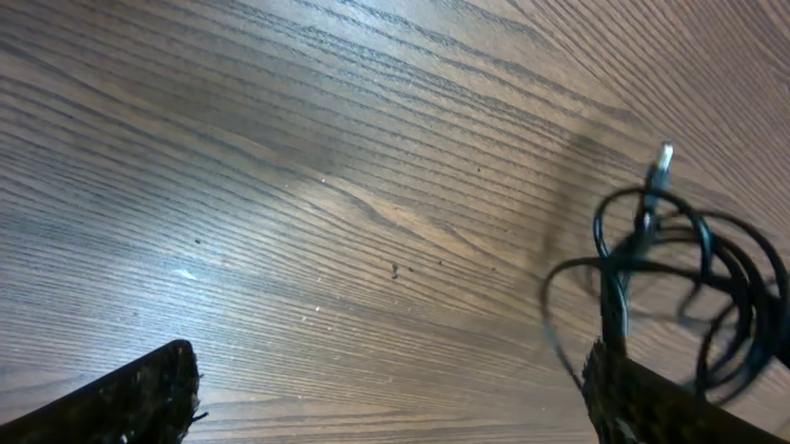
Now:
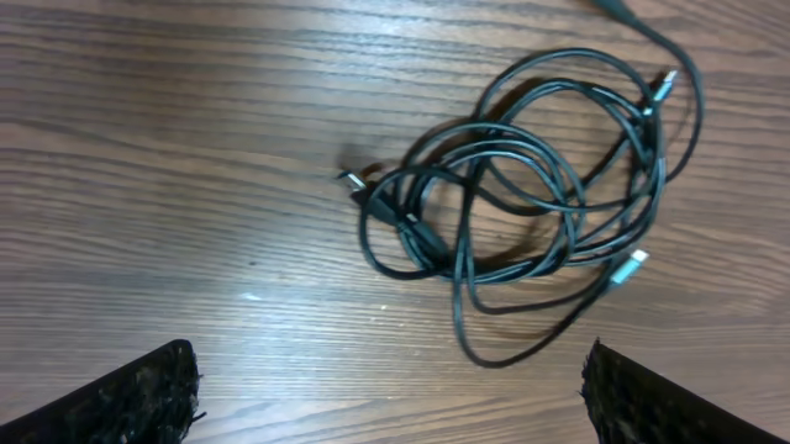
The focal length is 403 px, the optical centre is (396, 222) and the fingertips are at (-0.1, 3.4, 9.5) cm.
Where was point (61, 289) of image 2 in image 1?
out of view
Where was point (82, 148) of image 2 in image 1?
[37, 79]
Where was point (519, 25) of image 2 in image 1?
[504, 80]
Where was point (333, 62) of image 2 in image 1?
[334, 66]
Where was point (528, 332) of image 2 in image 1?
[443, 354]
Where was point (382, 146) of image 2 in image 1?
[356, 156]
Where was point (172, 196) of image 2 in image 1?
[128, 154]
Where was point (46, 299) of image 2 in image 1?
out of view
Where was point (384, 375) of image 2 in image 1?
[300, 374]
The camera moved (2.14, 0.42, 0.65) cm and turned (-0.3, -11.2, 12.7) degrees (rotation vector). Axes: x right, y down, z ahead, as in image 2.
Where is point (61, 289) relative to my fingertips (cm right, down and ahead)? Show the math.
Match in image 1: out of view, so can't triangulate
Depth by eye ≈ 20.1 cm
Right of the camera ≈ -17.0 cm
Down from the camera ≈ 3.4 cm
Offset = (right, down, depth) - fingertips = (-17.0, 3.4, 20.1) - (-0.1, 3.4, 9.5) = (-16.9, 0.0, 10.6) cm
Between the fingers? no
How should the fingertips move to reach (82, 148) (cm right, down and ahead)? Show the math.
Match in image 1: (37, 79)
Lens distortion: small
Without the rotation = (37, 79) rotated by (0.3, 11.2, -12.7) degrees = (139, 160)
Disparity in x = 139 - 82 = 57 px
Pixels from centre = 139 - 396 = -257 px
Depth = (focal length · move right - pixels from centre · move ahead) / disparity = (403 · 2.14 - (-257) · 0.65) / 57 = (862.42 - (-167.05)) / 57 = 1029.47 / 57 = 18.1 cm
Right of the camera ≈ -14.3 cm
Down from the camera ≈ -3.4 cm
Offset = (right, down, depth) - fingertips = (-14.3, -3.4, 18.1) - (-0.1, 3.4, 9.5) = (-14.2, -6.8, 8.6) cm
Between the fingers? no
